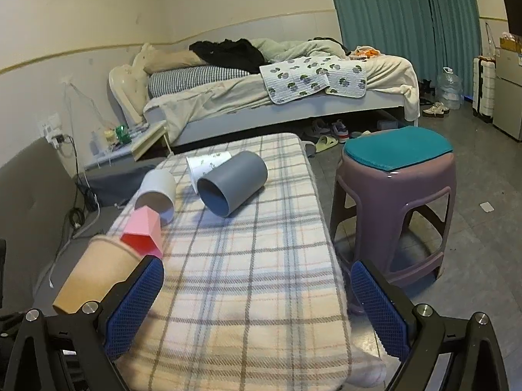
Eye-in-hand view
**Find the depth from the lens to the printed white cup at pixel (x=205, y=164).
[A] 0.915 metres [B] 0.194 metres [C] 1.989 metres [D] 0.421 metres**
D

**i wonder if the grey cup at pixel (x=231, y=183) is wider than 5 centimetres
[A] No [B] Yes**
B

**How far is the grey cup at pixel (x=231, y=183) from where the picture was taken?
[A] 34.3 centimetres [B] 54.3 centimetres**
A

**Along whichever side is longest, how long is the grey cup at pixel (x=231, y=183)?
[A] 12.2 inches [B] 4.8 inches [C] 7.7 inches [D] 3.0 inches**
B

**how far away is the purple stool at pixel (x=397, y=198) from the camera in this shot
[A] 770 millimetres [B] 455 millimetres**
B

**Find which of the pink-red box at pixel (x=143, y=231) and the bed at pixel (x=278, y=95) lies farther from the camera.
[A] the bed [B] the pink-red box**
A

